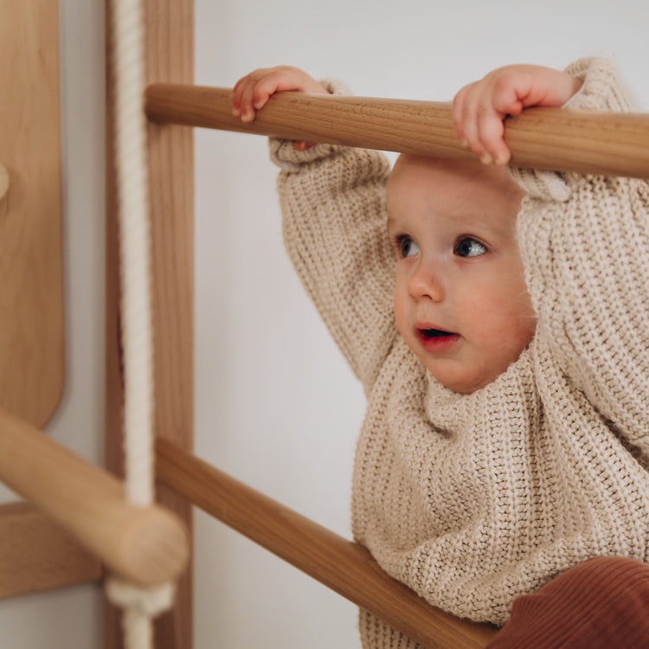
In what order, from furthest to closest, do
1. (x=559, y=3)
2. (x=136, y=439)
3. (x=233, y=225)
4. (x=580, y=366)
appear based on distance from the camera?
(x=559, y=3)
(x=233, y=225)
(x=580, y=366)
(x=136, y=439)

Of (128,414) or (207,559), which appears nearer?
(128,414)

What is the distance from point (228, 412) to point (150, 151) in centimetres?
30

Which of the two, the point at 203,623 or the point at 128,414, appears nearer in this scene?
the point at 128,414

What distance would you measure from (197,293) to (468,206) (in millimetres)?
388

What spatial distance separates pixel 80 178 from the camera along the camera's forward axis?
824 mm

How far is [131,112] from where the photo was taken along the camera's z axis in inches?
11.9

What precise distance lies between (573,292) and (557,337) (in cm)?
3

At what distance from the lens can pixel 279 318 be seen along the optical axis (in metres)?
0.98

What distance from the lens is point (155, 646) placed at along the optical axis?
881mm

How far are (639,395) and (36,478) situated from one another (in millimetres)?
350

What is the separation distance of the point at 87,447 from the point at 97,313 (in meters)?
0.13

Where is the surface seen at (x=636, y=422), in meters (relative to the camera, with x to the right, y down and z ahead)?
(0.19, 0.06, 0.54)

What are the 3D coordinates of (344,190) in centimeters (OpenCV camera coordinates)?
(2, -12, 78)

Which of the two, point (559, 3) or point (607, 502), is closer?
point (607, 502)

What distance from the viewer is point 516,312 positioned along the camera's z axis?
0.63 m

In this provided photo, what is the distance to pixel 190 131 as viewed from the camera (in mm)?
830

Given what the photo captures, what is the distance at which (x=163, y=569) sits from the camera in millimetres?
298

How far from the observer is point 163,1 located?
0.80m

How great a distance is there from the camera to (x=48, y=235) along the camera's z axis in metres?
0.80

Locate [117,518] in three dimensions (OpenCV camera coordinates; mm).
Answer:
(-70, 65, 298)

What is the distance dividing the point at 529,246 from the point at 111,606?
1.93 ft

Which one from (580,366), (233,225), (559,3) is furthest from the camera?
(559,3)
